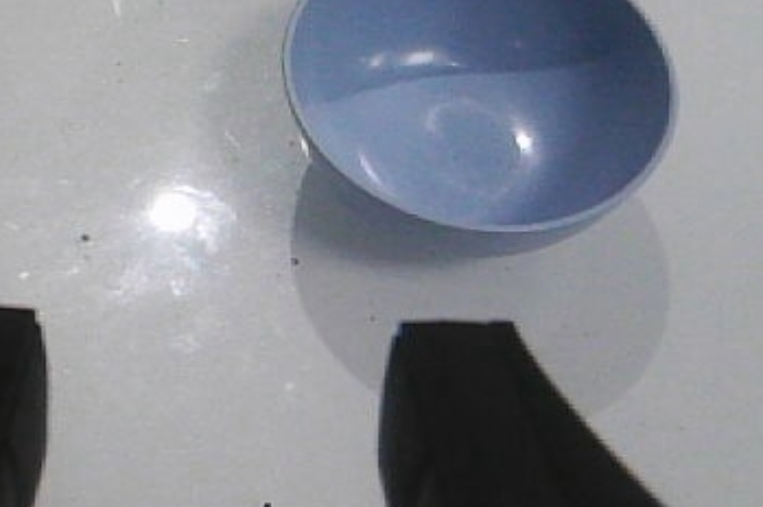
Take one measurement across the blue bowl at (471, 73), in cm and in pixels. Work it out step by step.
Real size ≈ 13.2 cm
Edge pixels: (294, 19), (665, 143)
Size in pixels = √((665 - 294)² + (143 - 19)²) = 391 px
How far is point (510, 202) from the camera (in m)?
0.401
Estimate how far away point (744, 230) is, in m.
0.400
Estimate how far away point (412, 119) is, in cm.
42.3
